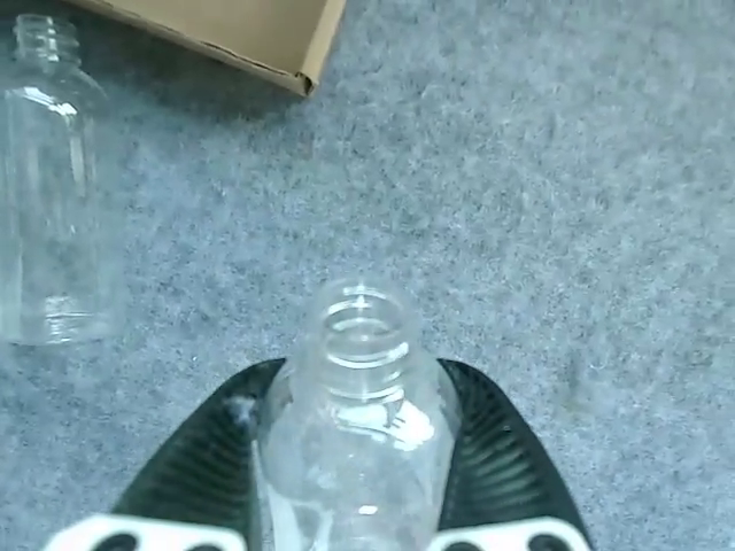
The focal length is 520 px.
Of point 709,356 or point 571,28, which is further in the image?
point 709,356

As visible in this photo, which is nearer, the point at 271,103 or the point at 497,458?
the point at 497,458

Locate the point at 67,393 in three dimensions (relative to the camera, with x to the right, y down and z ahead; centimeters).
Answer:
(-13.3, 4.9, 21.9)

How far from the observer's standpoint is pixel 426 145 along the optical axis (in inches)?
8.51

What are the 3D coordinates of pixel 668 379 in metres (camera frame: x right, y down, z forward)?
(0.139, 0.050, 0.252)

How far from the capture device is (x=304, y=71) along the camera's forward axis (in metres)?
0.17

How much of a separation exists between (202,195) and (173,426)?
10.2cm

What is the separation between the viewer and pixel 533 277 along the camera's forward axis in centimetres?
23.4

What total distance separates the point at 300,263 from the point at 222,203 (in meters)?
0.04

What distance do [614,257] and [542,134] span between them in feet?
0.22

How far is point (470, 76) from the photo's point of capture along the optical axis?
21.3 centimetres

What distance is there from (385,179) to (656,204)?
0.12 meters

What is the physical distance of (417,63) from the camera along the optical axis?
20.9cm

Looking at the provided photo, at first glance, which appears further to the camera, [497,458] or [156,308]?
[156,308]

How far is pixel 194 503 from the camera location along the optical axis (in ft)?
0.26

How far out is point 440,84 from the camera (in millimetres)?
212

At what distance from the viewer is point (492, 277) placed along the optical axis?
0.23 metres
